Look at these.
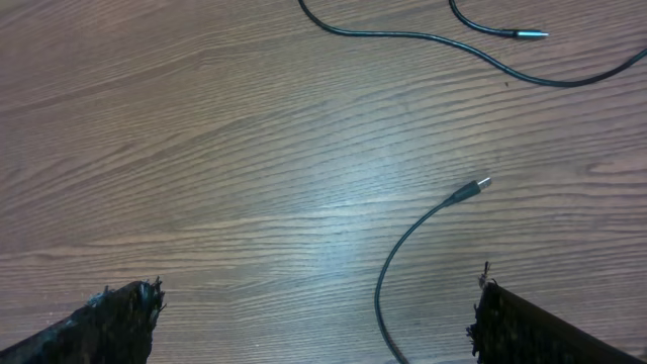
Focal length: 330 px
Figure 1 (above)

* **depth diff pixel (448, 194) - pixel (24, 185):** -12.0 cm
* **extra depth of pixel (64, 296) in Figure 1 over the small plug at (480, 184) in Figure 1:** 9.3 cm
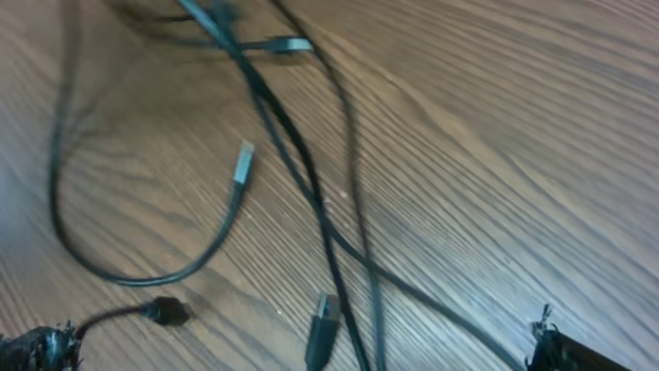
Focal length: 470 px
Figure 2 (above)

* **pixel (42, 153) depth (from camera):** 35.5 cm
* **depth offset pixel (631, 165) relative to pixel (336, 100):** -5.3 cm
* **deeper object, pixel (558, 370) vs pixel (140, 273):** pixel (140, 273)
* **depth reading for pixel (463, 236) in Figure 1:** 33.1 cm
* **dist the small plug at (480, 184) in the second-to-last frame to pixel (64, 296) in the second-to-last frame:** 52.6 cm
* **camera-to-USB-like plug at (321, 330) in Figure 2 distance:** 26.5 cm
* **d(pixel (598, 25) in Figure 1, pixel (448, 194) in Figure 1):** 22.3 cm
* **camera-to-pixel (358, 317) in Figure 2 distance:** 26.4 cm
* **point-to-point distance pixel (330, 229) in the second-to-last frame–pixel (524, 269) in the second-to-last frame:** 19.5 cm
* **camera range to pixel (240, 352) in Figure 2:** 26.9 cm
